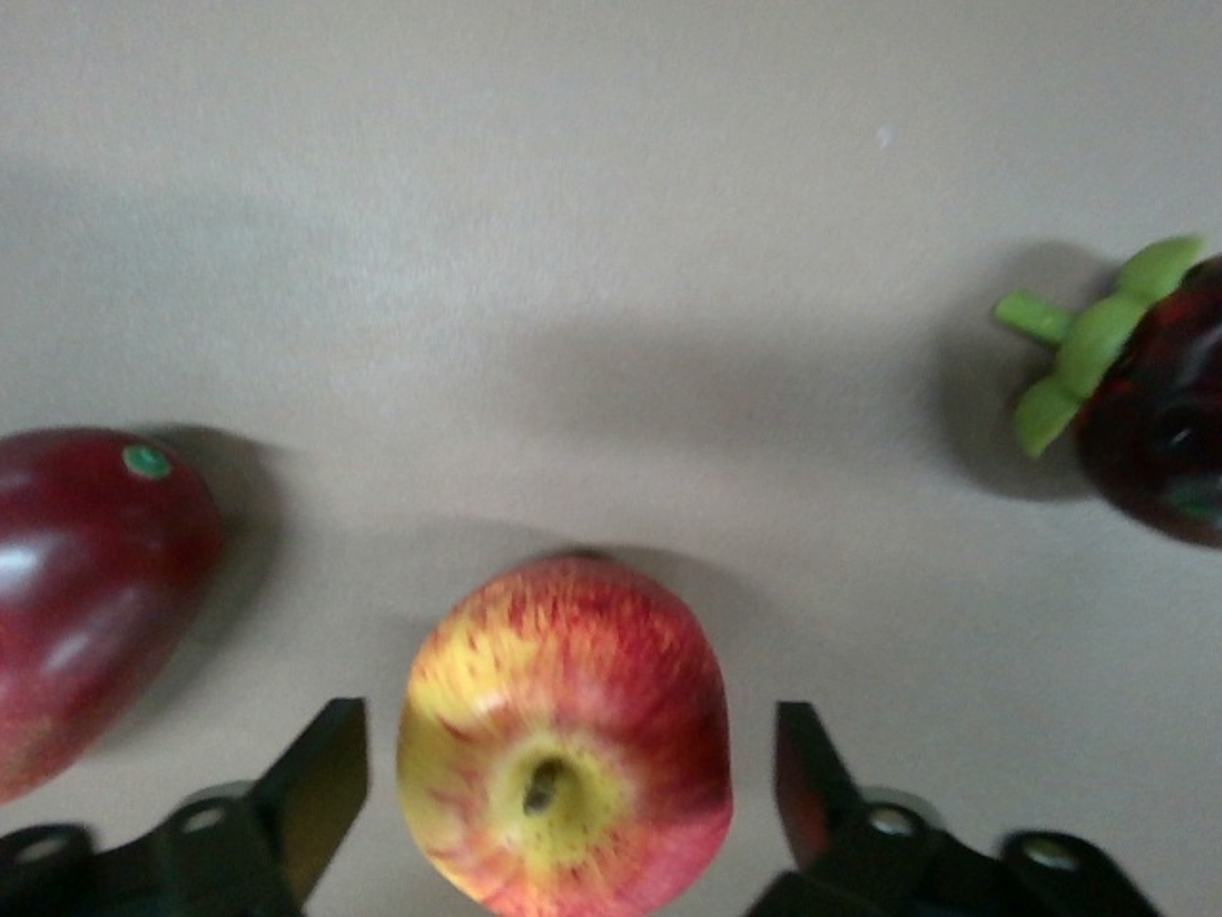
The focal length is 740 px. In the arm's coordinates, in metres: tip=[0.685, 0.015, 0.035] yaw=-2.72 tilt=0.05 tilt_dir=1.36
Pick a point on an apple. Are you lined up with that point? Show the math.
Apple: at (566, 725)
Going straight down, the gripper lands at: (570, 746)
Error right in the image: about 0.001 m
Error up in the image: about 0.018 m
Image right, in the arm's axes = (cos(yaw), sin(yaw)) = (cos(-2.72), sin(-2.72)) = (-0.912, -0.409)
Image up, in the arm's axes = (-sin(yaw), cos(yaw)) = (0.409, -0.912)
Move = error right * image right + error up * image up = 0.001 * (-0.912, -0.409) + 0.018 * (0.409, -0.912) = (0.006, -0.017) m
New position = tip + move = (0.685, 0.015) + (0.006, -0.017) = (0.691, -0.002) m
Length of the move = sqrt(0.006^2 + (-0.017)^2) = 0.018 m
Lined up (within 0.02 m)? 0.018 < 0.02, so yes
